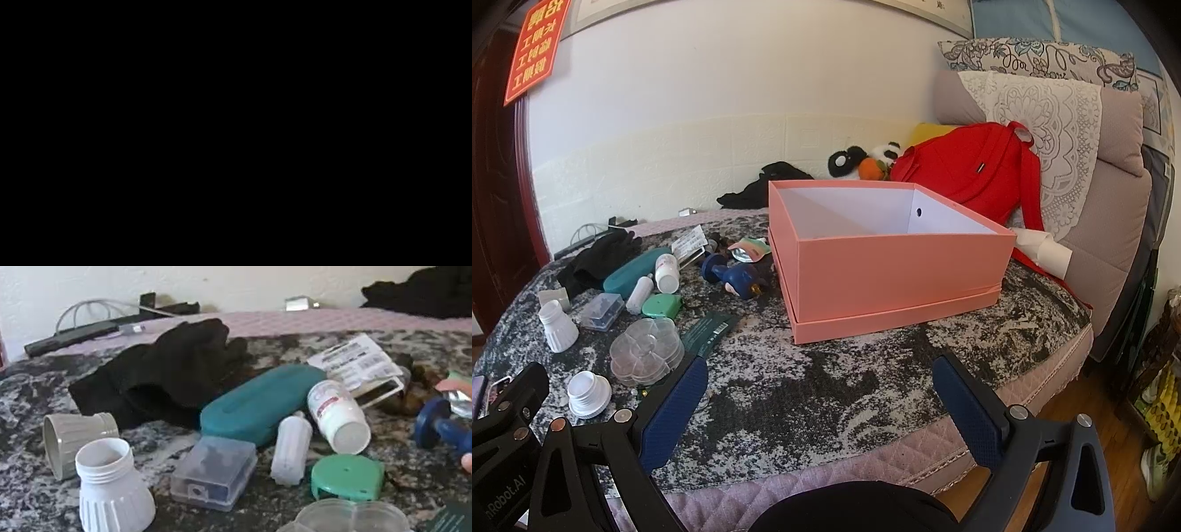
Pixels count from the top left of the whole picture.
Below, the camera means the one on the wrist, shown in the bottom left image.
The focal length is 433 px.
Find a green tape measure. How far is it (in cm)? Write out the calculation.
Location: (347, 479)
Endpoints: (310, 476), (384, 479)
Apparent span = √((384 - 310)² + (479 - 476)²) = 74 px
Physical span ≈ 6.0 cm
Distance = focal length · physical span / apparent span = 433 · 6.0 / 74 = 35.1 cm
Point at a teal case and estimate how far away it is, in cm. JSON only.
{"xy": [262, 403], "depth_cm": 41.5}
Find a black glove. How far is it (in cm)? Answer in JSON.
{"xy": [163, 376], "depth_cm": 41.9}
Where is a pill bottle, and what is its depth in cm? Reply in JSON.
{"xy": [339, 416], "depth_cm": 38.3}
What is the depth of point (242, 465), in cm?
35.8
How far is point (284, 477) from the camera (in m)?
0.363
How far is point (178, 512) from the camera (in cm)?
35.1
